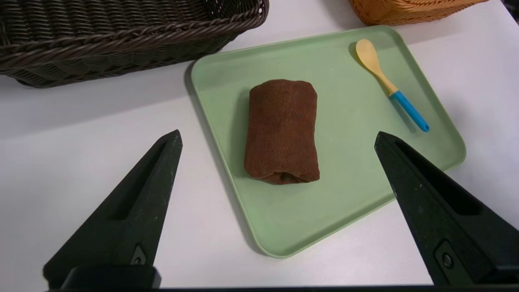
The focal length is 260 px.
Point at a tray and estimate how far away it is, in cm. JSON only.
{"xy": [294, 213], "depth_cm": 31.5}
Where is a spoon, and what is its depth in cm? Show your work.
Pixel: (366, 53)
Opposite edges: (358, 41), (413, 120)
Span in the image = sqrt((413 - 358)^2 + (120 - 41)^2) = 96 px
Real span: about 15.5 cm
Distance = focal length * real span / span in the image = 260 * 15.5 / 96 = 42.0 cm
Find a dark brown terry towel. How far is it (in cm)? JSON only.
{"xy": [280, 163], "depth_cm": 27.5}
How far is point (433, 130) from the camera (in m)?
0.423
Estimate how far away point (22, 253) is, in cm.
23.7
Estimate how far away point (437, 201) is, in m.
0.081
